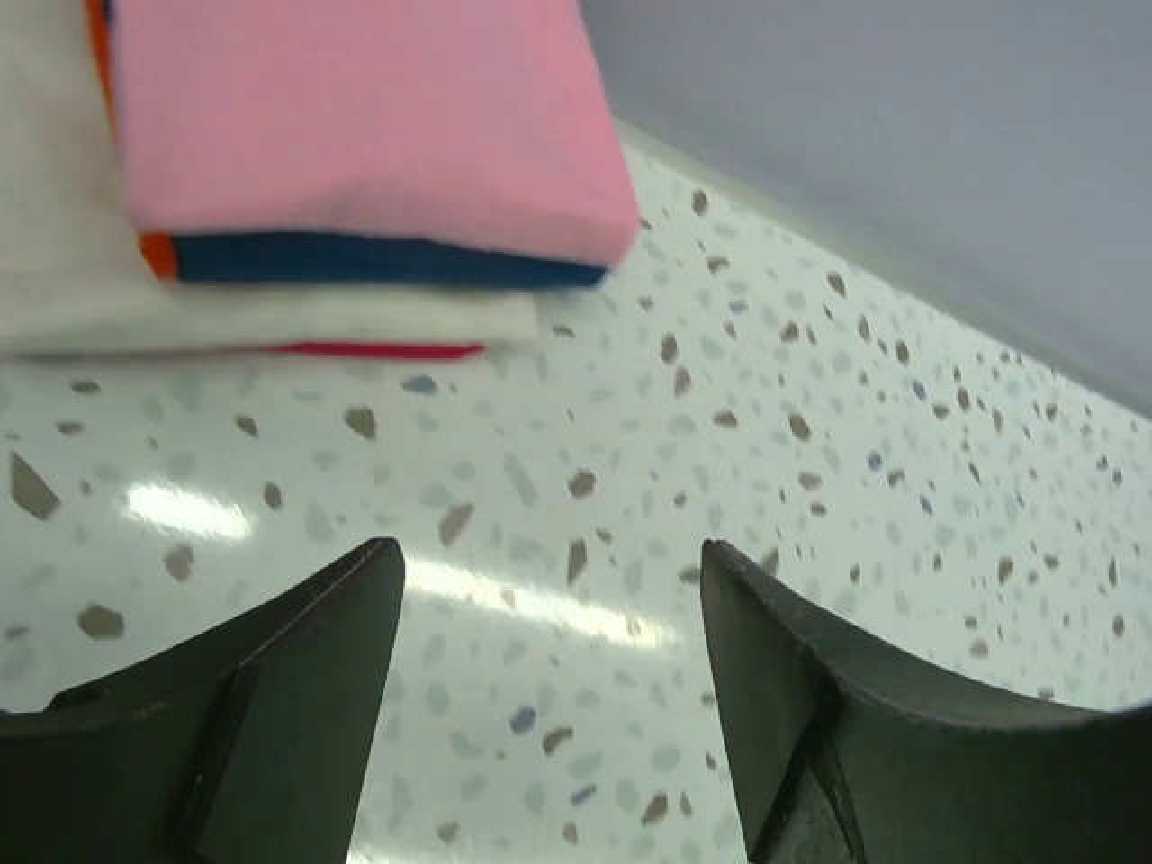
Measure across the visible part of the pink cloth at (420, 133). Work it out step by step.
Physical span ≈ 22.0 cm
Edges: (119, 133), (616, 133)
Apparent span = 616 − 119 = 497 px
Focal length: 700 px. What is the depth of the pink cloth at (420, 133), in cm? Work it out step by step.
Depth = focal length × physical span / apparent span = 700 × 22.0 / 497 = 31.0 cm
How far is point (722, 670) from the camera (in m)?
0.13
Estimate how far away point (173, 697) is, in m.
0.07
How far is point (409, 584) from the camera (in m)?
0.37
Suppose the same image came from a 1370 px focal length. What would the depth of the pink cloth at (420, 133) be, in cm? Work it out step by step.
Depth = focal length × physical span / apparent span = 1370 × 22.0 / 497 = 60.6 cm
